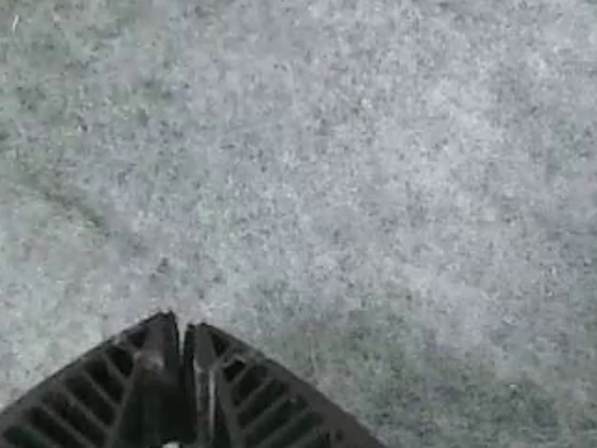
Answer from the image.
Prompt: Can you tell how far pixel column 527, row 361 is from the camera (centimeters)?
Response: 16.3 centimeters, roughly.

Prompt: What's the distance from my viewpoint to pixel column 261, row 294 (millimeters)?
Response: That's 161 millimeters.

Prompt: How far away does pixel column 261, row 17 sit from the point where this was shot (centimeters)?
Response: Pixel column 261, row 17 sits about 17.8 centimeters away.

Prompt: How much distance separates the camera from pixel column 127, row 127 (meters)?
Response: Roughly 0.168 meters.

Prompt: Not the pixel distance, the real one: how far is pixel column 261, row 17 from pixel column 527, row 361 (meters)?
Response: My estimate is 0.088 meters.

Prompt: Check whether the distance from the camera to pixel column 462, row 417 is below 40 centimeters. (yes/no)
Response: Yes.

